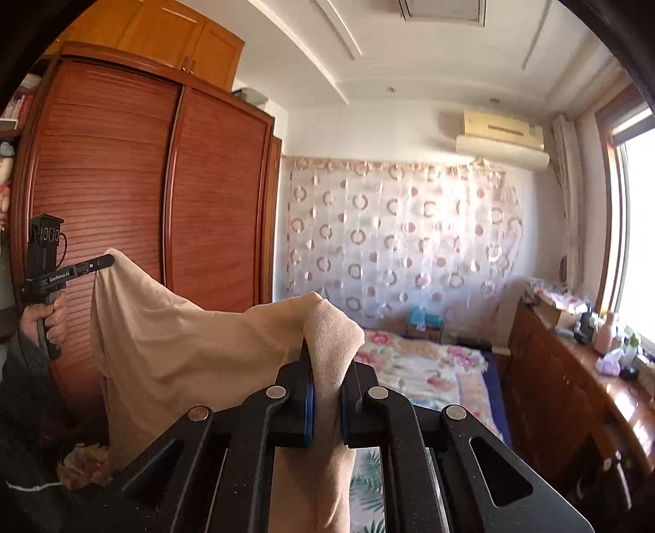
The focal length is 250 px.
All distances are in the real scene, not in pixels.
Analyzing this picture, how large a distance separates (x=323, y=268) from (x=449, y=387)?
1.651 metres

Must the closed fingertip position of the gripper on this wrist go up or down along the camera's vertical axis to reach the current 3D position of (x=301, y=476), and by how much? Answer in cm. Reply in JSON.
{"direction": "down", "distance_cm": 4.1}

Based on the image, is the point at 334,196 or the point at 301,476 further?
the point at 334,196

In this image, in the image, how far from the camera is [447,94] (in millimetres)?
1574

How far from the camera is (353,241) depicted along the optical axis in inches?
89.97

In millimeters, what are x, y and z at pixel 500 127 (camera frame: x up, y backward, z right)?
(1255, -1443, 1430)

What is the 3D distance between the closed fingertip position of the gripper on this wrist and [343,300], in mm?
2295

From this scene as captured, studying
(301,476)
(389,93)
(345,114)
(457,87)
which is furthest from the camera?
(345,114)

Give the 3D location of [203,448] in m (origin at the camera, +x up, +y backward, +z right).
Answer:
(-0.046, -0.052, -0.034)

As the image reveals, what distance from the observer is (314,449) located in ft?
0.257

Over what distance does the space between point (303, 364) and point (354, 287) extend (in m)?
2.271

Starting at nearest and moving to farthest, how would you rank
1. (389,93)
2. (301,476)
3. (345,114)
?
(301,476), (389,93), (345,114)

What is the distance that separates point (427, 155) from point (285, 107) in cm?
152.1

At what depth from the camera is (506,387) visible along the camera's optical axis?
1572 mm

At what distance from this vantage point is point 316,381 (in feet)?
0.288

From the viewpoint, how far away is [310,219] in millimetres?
2413

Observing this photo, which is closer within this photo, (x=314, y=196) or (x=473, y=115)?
(x=473, y=115)

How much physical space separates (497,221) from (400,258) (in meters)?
0.932

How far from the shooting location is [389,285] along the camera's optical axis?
222.5 centimetres

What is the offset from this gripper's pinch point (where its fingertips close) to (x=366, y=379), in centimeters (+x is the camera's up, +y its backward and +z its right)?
(-0.1, 4.0, 1.4)

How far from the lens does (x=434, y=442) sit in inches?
2.43

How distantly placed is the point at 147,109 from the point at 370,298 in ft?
7.146

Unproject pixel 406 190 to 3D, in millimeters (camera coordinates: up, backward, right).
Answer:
(775, -2023, 689)

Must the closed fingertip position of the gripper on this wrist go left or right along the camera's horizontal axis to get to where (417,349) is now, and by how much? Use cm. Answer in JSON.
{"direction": "right", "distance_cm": 54.8}

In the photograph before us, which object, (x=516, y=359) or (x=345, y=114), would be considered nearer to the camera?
(x=516, y=359)

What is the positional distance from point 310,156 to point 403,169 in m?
0.924

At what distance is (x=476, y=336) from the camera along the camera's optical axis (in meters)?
1.928
